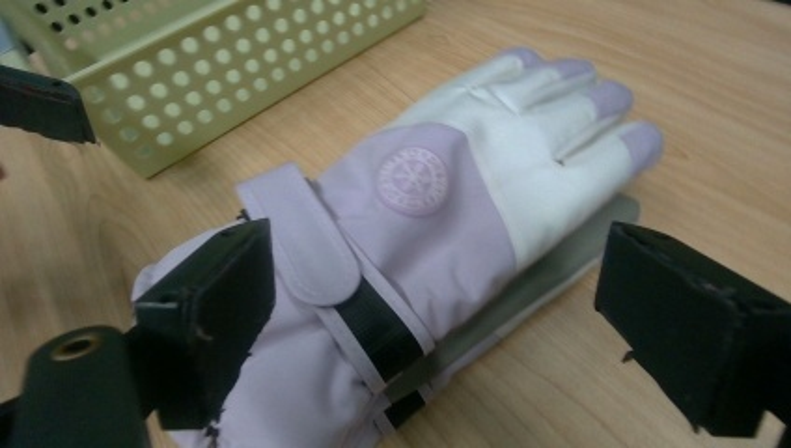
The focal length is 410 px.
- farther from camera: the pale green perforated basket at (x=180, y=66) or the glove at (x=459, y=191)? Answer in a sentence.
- Given the pale green perforated basket at (x=180, y=66) and the glove at (x=459, y=191), the farther one from the lens is the pale green perforated basket.
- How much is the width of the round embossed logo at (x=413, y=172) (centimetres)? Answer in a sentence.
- From the image, the width of the round embossed logo at (x=413, y=172) is estimated at 2.7cm.
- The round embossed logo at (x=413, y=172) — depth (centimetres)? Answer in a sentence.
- Relative to the camera, the round embossed logo at (x=413, y=172) sits at a depth of 15.7cm.
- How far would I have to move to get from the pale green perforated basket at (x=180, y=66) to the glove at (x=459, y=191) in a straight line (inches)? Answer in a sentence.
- The real-world distance between the pale green perforated basket at (x=180, y=66) and the glove at (x=459, y=191) is approximately 7.7in.
